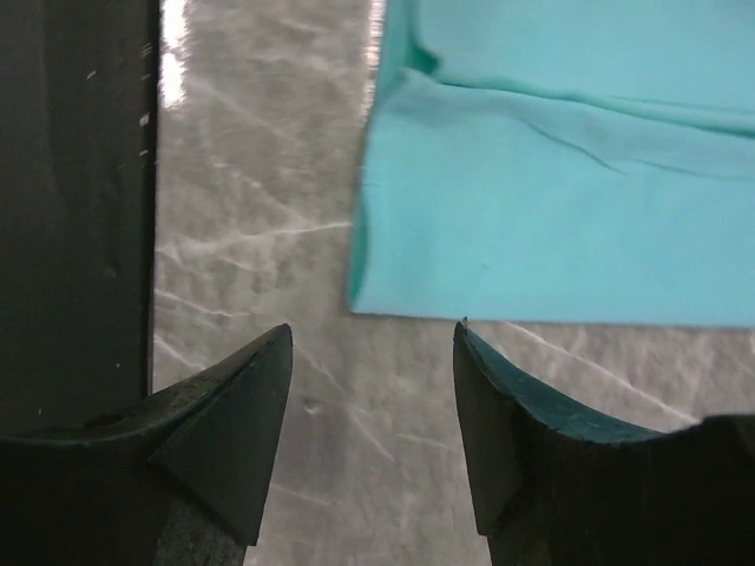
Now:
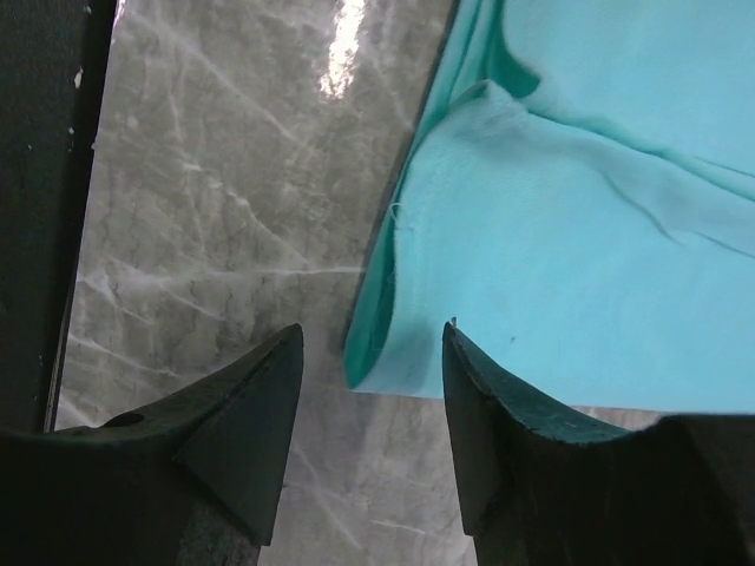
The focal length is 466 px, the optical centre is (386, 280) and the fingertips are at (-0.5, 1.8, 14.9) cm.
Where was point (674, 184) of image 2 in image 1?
[593, 121]
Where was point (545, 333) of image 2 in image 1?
[513, 260]
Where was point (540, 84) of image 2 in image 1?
[444, 61]
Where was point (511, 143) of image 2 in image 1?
[437, 110]
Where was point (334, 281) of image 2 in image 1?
[330, 234]
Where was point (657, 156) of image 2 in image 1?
[568, 100]
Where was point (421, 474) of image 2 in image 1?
[433, 393]
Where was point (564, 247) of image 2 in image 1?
[511, 186]
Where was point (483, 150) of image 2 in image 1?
[417, 119]
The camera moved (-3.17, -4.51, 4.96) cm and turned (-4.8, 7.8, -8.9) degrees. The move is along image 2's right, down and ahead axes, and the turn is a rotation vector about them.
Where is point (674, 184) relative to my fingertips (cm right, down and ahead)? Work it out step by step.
In image 1: (593, 121)
Lens distortion: small
With the camera's turn undone = (593, 121) rotated by (4.8, -7.8, 8.9) degrees = (550, 115)
Parallax in x = 550 - 674 = -124 px
Pixels from centre = 550 - 386 = 164 px
Depth = (focal length · move right - pixels from centre · move ahead) / parallax = (466 · (-3.17) - 164 · 4.96) / (-124) = (-1477.22 - 813.44) / (-124) = -2290.66 / (-124) = 18.5 cm
Right of the camera ≈ 11.6 cm
Down from the camera ≈ -3.9 cm
From the fingertips = (right, down, depth) - fingertips = (11.6, -3.9, 18.5) - (-0.5, 1.8, 14.9) = (12.1, -5.7, 3.6) cm
Is that point where the fingertips would close? no
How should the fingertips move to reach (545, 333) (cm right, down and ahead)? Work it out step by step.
In image 1: (513, 260)
Lens distortion: small
With the camera's turn undone = (513, 260) rotated by (4.8, -7.8, 8.9) degrees = (452, 237)
Parallax in y = 237 - 333 = -96 px
Pixels from centre = 237 - 280 = -43 px
Depth = (focal length · move down - pixels from centre · move ahead) / parallax = (466 · (-4.51) - (-43) · 4.96) / (-96) = (-2101.66 - (-213.28)) / (-96) = -1888.38 / (-96) = 19.7 cm
Right of the camera = (x - centre x) · depth / focal length = (545 - 386) · 19.7 / 466 = 6.7 cm
Down from the camera = (y - centre y) · depth / focal length = (333 - 280) · 19.7 / 466 = 2.2 cm
From the fingertips = (right, down, depth) - fingertips = (6.7, 2.2, 19.7) - (-0.5, 1.8, 14.9) = (7.2, 0.4, 4.8) cm
Is that point where the fingertips would close? no
